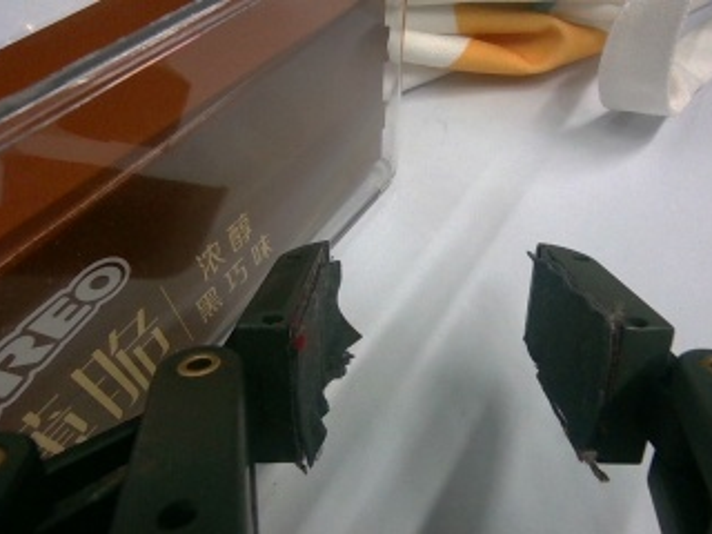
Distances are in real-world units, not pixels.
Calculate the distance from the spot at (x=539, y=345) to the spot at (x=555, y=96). 13.5 centimeters
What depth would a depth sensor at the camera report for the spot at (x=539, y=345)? 9.0 centimeters
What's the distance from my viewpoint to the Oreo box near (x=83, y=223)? 7.4 centimeters
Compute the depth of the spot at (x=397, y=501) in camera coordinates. 10.3 centimeters
